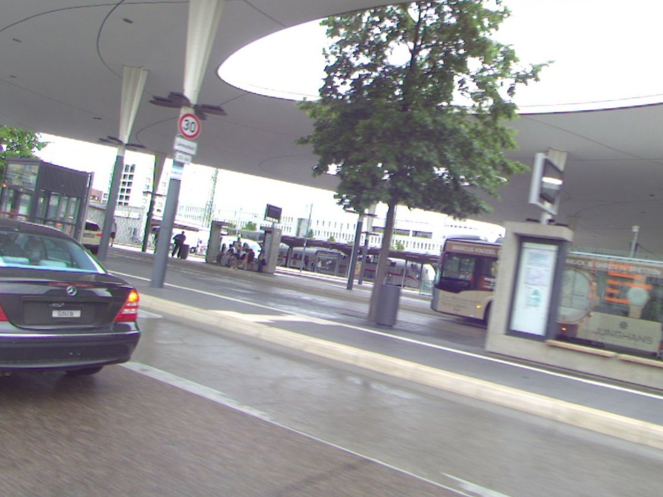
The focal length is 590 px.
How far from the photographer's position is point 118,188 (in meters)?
22.9

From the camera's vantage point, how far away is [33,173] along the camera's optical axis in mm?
23552

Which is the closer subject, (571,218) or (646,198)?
(646,198)

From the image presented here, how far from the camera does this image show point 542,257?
1108cm

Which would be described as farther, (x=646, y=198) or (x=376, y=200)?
(x=646, y=198)

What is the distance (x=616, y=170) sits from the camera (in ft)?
76.6

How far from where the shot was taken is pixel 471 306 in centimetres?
1953

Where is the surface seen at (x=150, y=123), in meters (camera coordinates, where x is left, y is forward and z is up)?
(9.33, 32.54, 6.32)

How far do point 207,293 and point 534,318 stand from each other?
8.58m

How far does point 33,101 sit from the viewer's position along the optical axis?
32754mm

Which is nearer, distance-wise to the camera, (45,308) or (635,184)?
(45,308)

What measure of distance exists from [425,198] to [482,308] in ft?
16.6

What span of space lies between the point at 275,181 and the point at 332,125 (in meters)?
29.0

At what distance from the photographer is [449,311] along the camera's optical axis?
20.0m

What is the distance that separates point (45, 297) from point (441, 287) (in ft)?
55.2

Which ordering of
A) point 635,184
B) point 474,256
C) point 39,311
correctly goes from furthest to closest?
point 635,184, point 474,256, point 39,311

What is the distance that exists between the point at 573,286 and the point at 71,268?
50.7 ft

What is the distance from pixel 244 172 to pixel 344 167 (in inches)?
1197

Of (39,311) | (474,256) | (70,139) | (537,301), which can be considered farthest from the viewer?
(70,139)

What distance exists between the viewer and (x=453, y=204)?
13947 mm

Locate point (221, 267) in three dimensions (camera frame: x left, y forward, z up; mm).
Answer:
(5805, 32771, -1020)

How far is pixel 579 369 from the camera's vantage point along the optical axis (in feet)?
32.6

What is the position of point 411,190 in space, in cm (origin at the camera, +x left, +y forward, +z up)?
(-182, 1318, 126)
